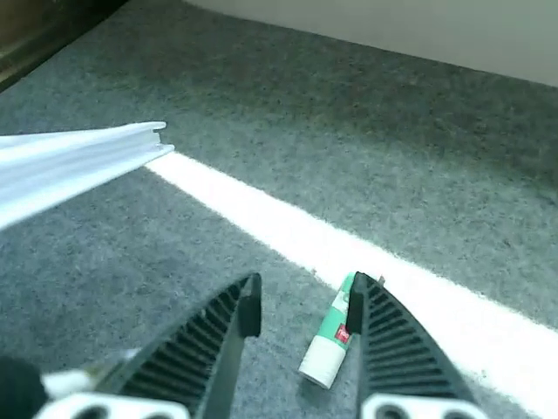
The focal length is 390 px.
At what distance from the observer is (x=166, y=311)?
0.266 metres

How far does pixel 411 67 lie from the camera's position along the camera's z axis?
1.187ft

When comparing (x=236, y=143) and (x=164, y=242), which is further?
(x=236, y=143)

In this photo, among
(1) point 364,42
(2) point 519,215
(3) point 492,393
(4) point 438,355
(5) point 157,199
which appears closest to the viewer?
(4) point 438,355

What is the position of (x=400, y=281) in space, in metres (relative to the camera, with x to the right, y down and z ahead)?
(0.070, 0.045, 0.248)

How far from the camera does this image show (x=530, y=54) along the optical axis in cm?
31.1

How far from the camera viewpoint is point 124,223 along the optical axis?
31.8 centimetres

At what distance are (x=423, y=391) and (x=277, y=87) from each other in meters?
0.341

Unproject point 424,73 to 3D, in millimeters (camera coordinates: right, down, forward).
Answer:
(121, -122, 354)

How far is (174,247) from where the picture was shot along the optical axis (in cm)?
29.5

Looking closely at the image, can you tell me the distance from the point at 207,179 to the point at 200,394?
26.1cm

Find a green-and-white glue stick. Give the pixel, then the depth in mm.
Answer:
(330,345), 216 mm

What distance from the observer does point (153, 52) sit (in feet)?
1.510

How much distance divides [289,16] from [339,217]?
26.2 cm

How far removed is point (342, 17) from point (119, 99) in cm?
24.6

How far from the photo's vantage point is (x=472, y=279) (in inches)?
9.45

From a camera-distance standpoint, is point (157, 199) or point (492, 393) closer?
point (492, 393)

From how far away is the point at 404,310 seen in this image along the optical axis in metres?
0.107
